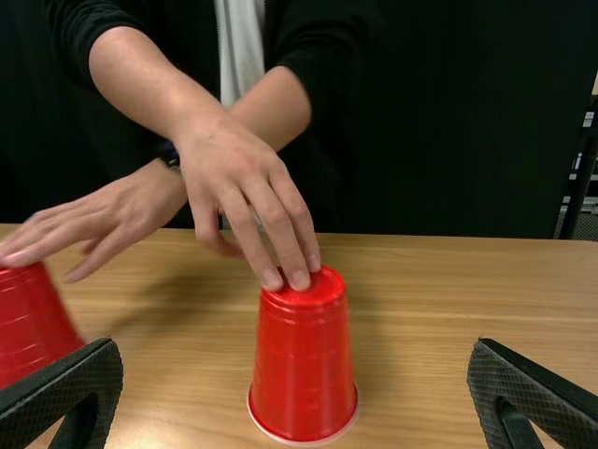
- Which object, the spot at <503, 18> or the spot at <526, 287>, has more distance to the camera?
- The spot at <503, 18>.
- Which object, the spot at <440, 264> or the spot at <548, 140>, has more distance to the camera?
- The spot at <548, 140>.
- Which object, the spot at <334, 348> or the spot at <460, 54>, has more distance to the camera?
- The spot at <460, 54>.
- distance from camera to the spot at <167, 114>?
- 32.6 centimetres.
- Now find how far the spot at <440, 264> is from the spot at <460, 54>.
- 49.6 centimetres.
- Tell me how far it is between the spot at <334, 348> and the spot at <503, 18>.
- 81.6 centimetres.
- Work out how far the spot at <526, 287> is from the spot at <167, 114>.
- 48.2 centimetres.
